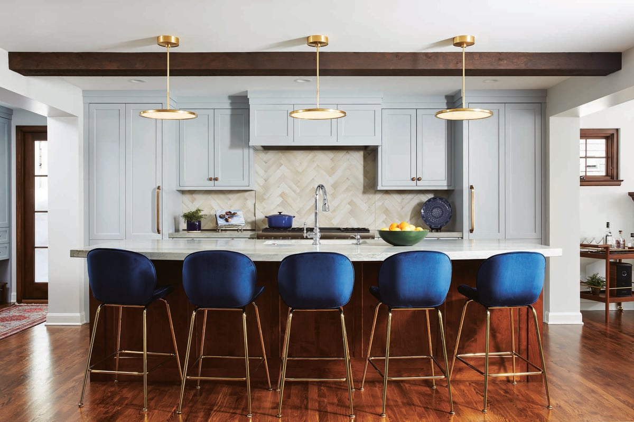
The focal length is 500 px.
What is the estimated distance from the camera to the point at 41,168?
659 cm

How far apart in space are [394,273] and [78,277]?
384 centimetres

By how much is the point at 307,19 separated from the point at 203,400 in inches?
102

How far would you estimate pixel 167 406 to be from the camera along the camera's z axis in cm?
305

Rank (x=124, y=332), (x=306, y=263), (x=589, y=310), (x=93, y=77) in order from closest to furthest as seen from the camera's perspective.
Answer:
(x=306, y=263) → (x=124, y=332) → (x=93, y=77) → (x=589, y=310)

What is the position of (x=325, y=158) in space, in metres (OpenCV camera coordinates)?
(0.10, -0.63, 5.93)

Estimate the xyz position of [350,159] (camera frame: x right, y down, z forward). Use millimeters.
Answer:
(393, -610, 5922)

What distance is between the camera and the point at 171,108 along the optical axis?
536cm

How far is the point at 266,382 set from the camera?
11.1 ft

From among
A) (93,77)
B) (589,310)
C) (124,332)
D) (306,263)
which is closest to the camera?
(306,263)

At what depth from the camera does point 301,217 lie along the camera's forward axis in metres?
5.93

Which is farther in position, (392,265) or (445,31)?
(445,31)

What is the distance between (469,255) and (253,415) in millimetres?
1621

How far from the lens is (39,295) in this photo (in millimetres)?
6547

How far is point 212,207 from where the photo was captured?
5922 mm

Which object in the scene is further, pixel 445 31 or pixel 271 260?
pixel 445 31

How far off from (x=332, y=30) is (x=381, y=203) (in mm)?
2717

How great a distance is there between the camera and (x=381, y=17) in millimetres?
3324

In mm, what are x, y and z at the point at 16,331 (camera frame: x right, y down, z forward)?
(-2964, 1194, 4910)

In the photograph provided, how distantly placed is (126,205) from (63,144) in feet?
2.94

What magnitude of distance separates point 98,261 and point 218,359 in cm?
106

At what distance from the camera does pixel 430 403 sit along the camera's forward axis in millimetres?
3088

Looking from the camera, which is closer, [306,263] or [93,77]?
[306,263]
